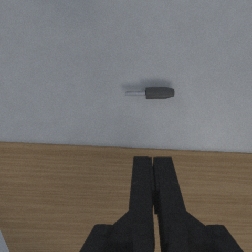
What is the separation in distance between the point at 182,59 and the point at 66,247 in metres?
0.313

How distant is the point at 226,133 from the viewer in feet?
0.770

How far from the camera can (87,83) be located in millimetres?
205

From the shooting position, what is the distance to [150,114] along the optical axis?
22.2 cm

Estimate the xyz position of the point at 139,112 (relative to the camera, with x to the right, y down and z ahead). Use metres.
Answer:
(0.013, -0.013, 0.221)

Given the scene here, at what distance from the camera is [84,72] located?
200mm

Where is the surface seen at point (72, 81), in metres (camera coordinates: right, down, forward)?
(-0.046, -0.038, 0.205)

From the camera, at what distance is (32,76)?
202mm

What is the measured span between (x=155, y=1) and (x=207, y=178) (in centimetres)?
19.4

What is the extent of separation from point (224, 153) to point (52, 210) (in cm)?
21.9

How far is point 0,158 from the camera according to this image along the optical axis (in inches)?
9.92

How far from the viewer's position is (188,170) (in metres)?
0.261

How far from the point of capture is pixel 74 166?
25.8cm

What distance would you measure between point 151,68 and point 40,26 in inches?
3.62

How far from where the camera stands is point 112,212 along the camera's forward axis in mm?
305

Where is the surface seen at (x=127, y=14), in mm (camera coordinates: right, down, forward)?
(1, -82, 173)
